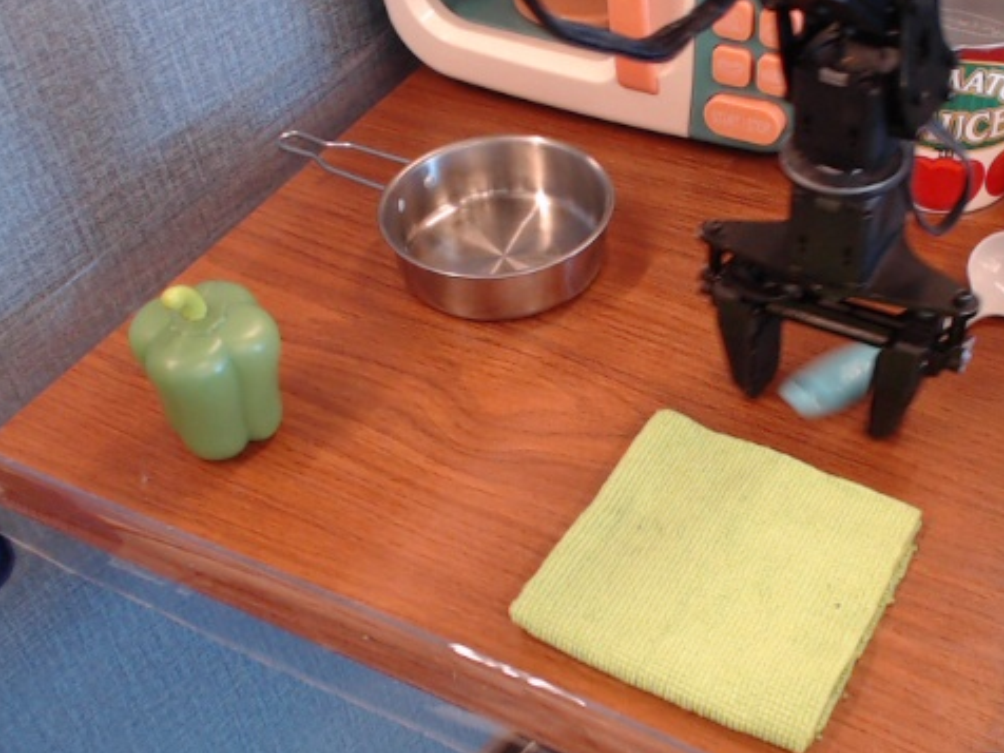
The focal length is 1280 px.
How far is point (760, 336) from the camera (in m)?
0.479
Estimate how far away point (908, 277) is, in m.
0.440
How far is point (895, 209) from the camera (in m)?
0.440
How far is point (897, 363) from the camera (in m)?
0.444
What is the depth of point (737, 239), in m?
0.459
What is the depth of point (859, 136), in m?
0.395
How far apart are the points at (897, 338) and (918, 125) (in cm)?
7.5
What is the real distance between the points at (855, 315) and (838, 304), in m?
0.008
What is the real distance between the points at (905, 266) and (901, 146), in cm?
4.6
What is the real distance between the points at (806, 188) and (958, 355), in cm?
8.3
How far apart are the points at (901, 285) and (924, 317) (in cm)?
1.4
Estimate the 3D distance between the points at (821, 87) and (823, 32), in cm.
3.4
